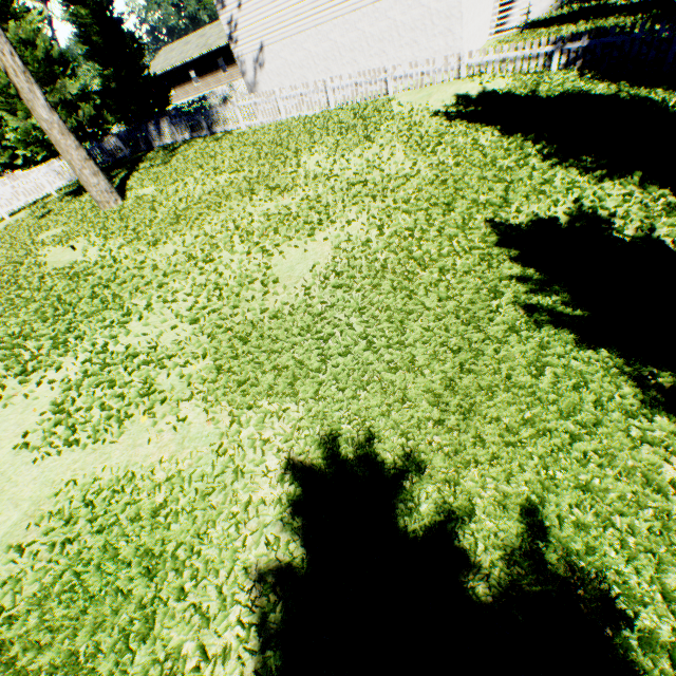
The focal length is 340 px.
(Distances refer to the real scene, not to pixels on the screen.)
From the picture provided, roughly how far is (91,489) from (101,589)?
1.06 m

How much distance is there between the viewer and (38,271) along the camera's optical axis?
8.68m

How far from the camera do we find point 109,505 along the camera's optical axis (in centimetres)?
332

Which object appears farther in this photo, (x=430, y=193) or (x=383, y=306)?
(x=430, y=193)

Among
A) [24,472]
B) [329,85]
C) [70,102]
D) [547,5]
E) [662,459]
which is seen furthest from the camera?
[70,102]

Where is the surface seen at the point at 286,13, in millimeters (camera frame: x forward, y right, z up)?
(13875, -2103, 13333)

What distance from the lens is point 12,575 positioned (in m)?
3.02

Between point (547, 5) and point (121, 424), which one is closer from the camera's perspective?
point (121, 424)

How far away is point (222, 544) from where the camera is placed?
292 cm

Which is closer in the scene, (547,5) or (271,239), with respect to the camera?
(271,239)

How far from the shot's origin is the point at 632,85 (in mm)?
8672

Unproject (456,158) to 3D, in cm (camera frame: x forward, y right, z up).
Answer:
(716, 252, 379)

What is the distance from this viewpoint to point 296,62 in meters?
15.0

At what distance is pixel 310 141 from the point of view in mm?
10914

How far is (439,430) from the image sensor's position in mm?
3225

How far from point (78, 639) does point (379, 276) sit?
15.7 ft

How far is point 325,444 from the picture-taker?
11.1 feet

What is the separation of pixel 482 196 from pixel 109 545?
7159mm

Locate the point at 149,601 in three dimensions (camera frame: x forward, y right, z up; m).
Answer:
(2.66, -1.49, -2.08)

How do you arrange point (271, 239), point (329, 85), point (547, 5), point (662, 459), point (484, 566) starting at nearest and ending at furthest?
point (484, 566) < point (662, 459) < point (271, 239) < point (329, 85) < point (547, 5)

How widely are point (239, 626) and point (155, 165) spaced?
1894 centimetres

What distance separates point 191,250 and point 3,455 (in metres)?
4.49

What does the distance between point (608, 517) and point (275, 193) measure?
812cm
